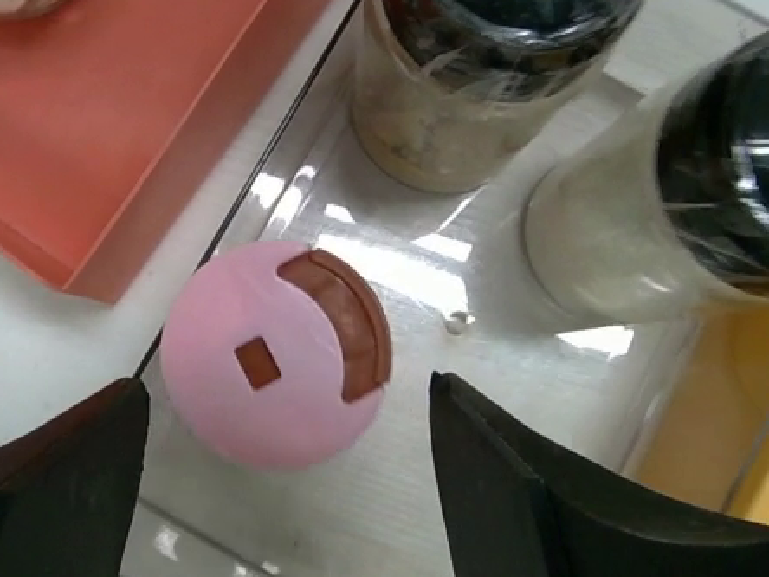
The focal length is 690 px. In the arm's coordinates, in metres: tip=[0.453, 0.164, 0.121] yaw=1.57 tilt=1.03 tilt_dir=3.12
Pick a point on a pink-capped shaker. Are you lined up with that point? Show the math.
Pink-capped shaker: pixel (274, 352)
Spot straight below the gripper: (287, 389)
Gap right in the picture ≈ -0.002 m
Gap up in the picture ≈ 0.007 m
Picture right, in the arm's axes = (cos(yaw), sin(yaw)) = (cos(1.57), sin(1.57)) = (0.001, 1.000)
Picture up, in the arm's axes = (-sin(yaw), cos(yaw)) = (-1.000, 0.001)
Move = gap right × picture right + gap up × picture up = -0.002 × (0.001, 1.000) + 0.007 × (-1.000, 0.001) = (-0.007, -0.002) m
Target = tip + move = (0.453, 0.164) + (-0.007, -0.002) = (0.446, 0.162) m
Distance to move = √((-0.007)² + (-0.002)²) = 0.007 m
Lined up (within 0.02 m)? 0.007 < 0.02, so yes
